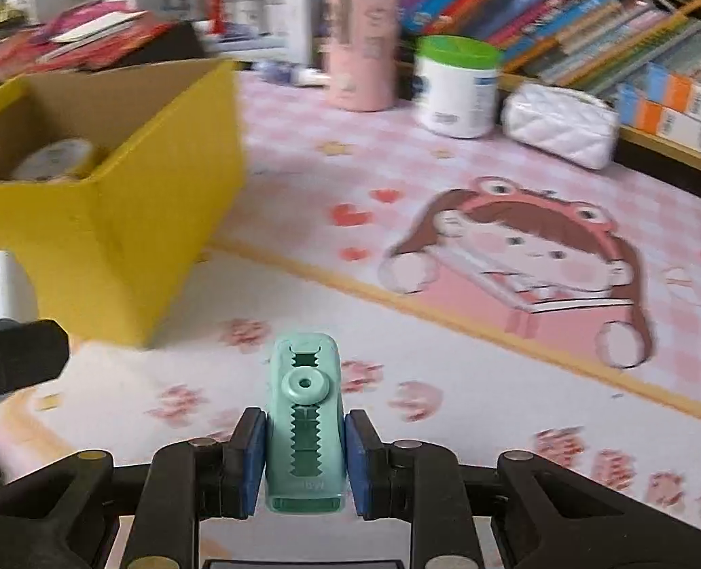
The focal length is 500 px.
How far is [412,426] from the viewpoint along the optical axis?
0.898 ft

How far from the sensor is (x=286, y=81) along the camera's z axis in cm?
67.6

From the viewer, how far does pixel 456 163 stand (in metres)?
0.52

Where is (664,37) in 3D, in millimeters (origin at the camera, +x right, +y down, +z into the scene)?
(415, -320, 508)

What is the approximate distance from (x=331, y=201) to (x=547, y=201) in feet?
0.69

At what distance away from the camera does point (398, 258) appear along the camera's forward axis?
15.22 inches

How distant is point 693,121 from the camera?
507mm

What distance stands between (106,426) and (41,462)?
0.05 meters

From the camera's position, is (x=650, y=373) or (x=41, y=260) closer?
(x=41, y=260)

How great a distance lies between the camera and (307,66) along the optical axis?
685 millimetres

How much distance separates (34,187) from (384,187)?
31.6 centimetres

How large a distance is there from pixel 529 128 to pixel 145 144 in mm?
427

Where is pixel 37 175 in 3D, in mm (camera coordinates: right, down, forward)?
(-313, -114, 434)

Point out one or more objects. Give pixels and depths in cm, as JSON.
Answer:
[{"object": "green lid", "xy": [458, 53], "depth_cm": 50.3}, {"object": "mint-green clip", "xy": [304, 428], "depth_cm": 12.6}, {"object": "white quilted pouch", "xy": [564, 122], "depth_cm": 50.6}, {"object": "pink cylinder", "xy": [361, 54], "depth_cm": 56.3}, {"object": "pink checked table mat", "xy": [693, 326], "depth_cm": 34.5}]

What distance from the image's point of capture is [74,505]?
63 millimetres

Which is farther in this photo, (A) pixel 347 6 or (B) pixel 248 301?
(A) pixel 347 6

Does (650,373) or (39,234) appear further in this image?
(650,373)

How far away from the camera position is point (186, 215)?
13.52 inches
